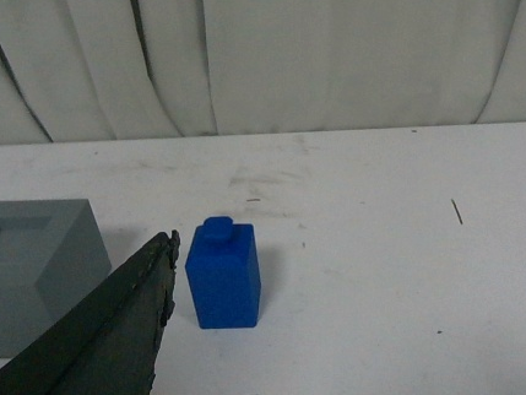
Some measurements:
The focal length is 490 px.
Q: The block located at (222,266) — how much sideways and how much up or down to line up in metres? Answer in JSON. Use signs: + is right and up.
A: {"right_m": -0.073, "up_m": -0.189}
Q: What distance along the pointing axis separates the jaws from the block located at (222,266) in metres? Answer in JSON.
A: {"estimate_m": 0.172}
